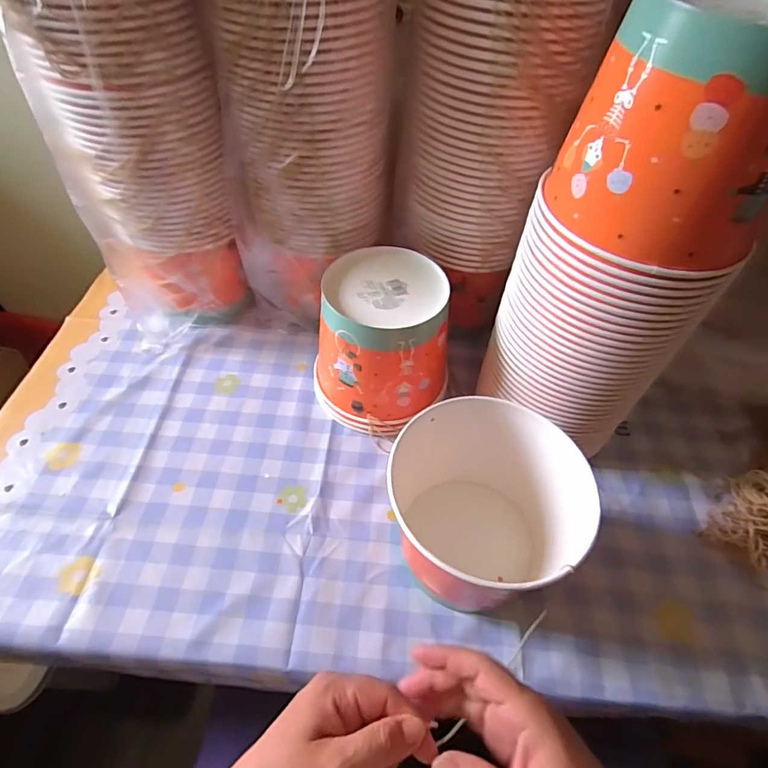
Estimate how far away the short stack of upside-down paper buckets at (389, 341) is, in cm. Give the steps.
Edge pixels: (380, 246), (380, 435)
Real size: about 21.8 cm
Apparent size = 435 - 246 = 189 px
Focal length: about 460 px
Depth = focal length * real size / apparent size = 460 * 21.8 / 189 = 53.1 cm
